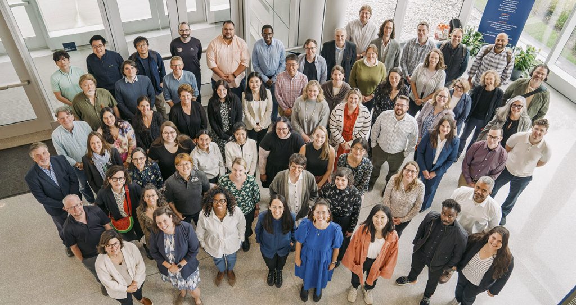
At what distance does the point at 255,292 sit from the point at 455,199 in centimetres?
246

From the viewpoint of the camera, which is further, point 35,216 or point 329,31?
point 329,31

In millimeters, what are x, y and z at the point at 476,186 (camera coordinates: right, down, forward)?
(1953, 355, 4297)

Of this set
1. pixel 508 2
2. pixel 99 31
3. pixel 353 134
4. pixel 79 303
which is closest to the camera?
pixel 79 303

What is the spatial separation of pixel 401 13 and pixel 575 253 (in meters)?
5.36

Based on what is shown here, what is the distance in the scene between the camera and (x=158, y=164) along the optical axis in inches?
193

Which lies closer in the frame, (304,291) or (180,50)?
(304,291)

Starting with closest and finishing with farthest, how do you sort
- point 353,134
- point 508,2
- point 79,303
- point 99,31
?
point 79,303
point 353,134
point 99,31
point 508,2

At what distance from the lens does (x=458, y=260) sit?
163 inches

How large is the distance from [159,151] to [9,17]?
3.40 metres

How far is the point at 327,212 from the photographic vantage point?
3.92 m

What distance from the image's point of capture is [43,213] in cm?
562

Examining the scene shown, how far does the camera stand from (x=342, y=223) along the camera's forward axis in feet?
15.0

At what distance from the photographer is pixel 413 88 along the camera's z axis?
645 cm

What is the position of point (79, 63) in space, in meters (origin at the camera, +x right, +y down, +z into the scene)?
(-3.36, -1.44, 6.69)

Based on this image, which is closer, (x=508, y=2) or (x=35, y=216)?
(x=35, y=216)

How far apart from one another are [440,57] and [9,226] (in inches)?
252

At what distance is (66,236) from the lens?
13.3 ft

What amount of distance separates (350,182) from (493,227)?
1539mm

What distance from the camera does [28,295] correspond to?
4.64 metres

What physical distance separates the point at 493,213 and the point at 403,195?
3.01 feet

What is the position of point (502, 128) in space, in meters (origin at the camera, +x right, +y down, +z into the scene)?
(2.92, -0.33, 5.65)

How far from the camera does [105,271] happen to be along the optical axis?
385cm
